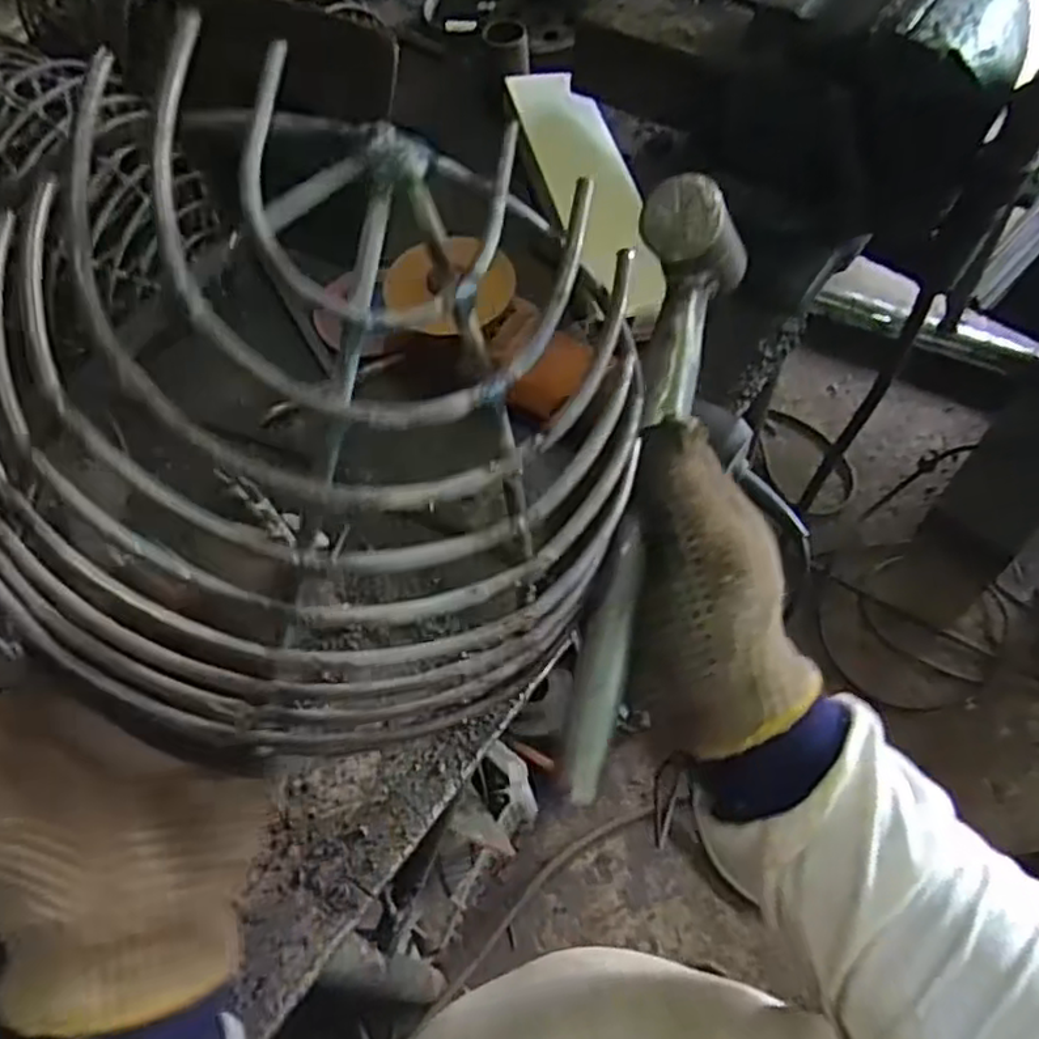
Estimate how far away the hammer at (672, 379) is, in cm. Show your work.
Edge pixels: (688, 174), (593, 800)
Actual span parallel to the image plane ~ 25.8 cm
Apparent span = sqrt((688 - 593)**2 + (800 - 174)**2) = 633 px
Focal length ~ 830 px
Depth = focal length * actual span / apparent span = 830 * 25.8 / 633 = 33.8 cm
